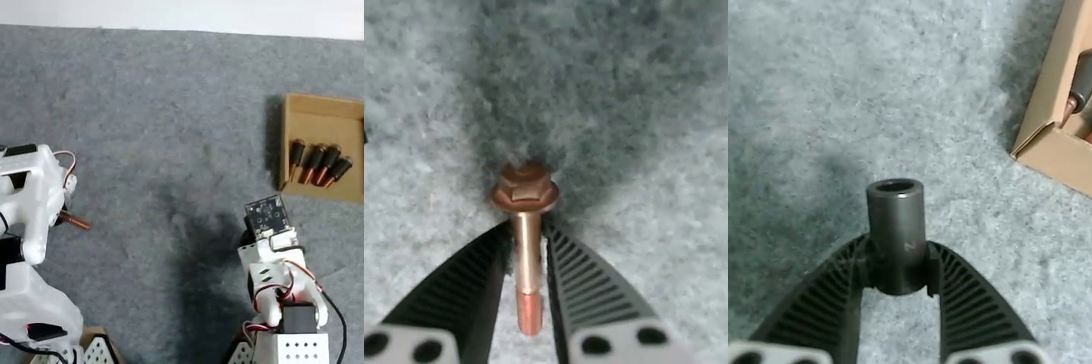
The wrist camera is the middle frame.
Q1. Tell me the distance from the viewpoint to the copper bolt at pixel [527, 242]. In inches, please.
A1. 4.6 inches.

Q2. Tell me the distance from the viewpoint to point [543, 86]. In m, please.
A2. 0.110 meters.

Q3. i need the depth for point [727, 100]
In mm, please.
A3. 114 millimeters.

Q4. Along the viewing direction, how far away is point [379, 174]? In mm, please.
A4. 120 millimeters.

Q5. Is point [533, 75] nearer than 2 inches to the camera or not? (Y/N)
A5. N.

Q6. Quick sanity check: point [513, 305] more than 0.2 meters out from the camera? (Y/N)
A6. N.

